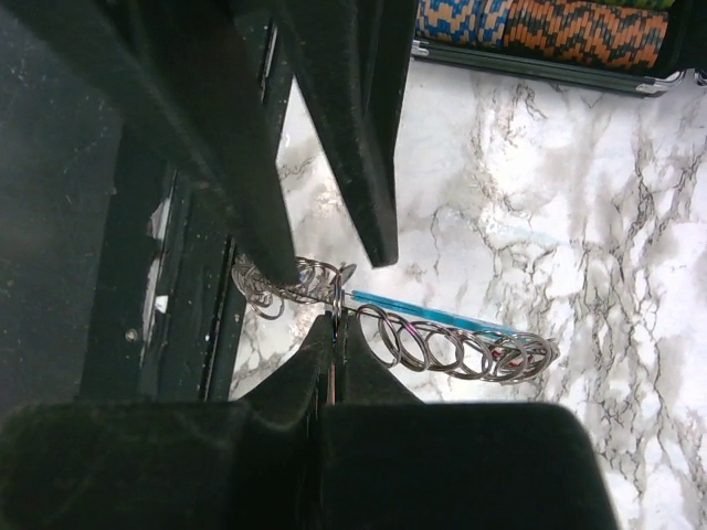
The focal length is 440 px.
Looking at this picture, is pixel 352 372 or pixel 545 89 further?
pixel 545 89

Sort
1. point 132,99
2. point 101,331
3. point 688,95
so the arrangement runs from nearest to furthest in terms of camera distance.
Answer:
point 132,99, point 688,95, point 101,331

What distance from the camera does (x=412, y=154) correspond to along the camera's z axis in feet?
1.204

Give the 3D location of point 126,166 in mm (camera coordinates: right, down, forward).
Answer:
(-217, -96, 406)

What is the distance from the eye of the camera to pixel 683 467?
1.108ft

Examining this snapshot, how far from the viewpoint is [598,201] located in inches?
13.57

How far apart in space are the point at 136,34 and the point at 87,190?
405 millimetres

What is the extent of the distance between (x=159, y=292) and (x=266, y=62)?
233 mm

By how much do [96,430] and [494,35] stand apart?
361 millimetres

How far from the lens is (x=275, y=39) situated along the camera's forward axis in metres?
0.387

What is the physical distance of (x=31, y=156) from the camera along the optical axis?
16.64 inches

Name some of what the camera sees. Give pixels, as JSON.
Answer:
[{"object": "rings", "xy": [508, 353]}, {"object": "blue segment", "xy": [431, 315]}]

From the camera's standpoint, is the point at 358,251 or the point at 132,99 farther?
the point at 358,251

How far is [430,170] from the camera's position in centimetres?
36.5

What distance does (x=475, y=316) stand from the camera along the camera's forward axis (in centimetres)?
36.1

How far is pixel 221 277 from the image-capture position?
15.76 inches

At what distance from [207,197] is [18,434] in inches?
2.63

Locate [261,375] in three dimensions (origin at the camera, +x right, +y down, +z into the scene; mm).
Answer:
(-86, 98, 391)
